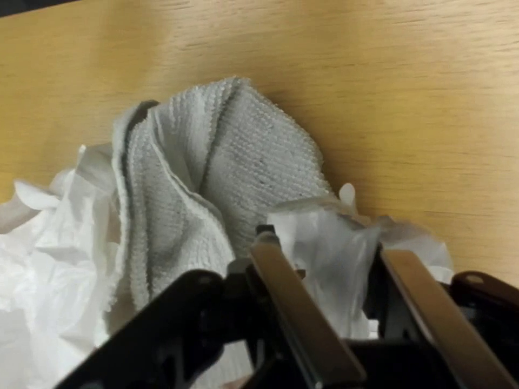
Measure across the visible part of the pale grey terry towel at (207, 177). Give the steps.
True size: about 13.1 cm
Edge pixels: (120, 214), (308, 135)
Size in pixels = sqrt((308 - 120)^2 + (214 - 135)^2) = 204 px
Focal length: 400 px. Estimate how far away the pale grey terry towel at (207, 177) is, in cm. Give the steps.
Distance from the camera = focal length * true size / size in pixels = 400 * 13.1 / 204 = 25.7 cm
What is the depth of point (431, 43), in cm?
24.9
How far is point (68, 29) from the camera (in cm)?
34.0
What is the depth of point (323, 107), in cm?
27.7
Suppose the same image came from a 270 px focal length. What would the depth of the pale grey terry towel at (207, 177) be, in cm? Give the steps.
Distance from the camera = focal length * true size / size in pixels = 270 * 13.1 / 204 = 17.3 cm
